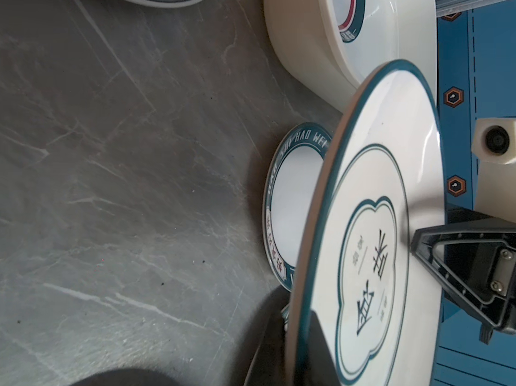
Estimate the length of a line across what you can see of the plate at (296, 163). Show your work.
Real size ≈ 15.1 cm
Edges: (270, 265), (308, 122)
Apparent size = √((308 - 270)² + (265 - 122)²) = 148 px
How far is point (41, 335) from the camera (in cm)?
16.5
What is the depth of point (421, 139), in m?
0.187
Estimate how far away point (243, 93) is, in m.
0.296
